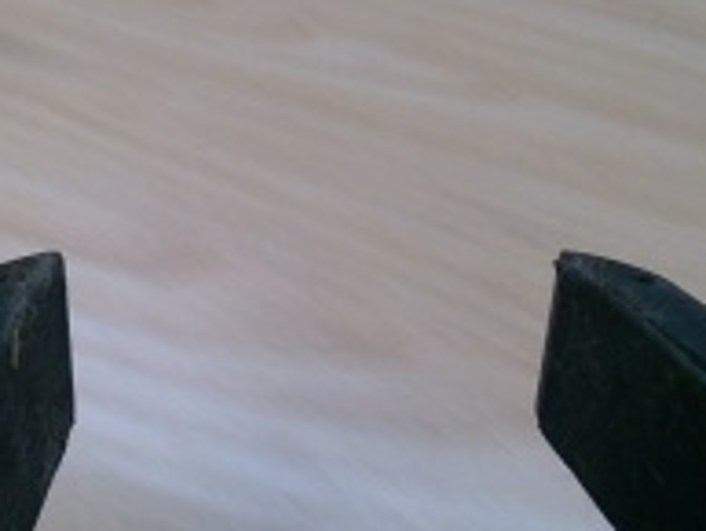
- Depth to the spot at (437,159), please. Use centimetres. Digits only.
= 22.3
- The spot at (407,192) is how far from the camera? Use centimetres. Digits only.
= 21.3
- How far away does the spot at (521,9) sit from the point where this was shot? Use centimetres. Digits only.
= 27.5
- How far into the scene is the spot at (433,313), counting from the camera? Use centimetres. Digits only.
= 19.0
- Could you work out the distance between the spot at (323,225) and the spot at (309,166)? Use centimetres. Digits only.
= 2.1
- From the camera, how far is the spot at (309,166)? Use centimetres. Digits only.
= 21.4
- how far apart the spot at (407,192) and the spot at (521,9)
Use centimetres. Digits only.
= 9.9
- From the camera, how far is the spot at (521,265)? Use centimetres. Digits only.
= 20.4
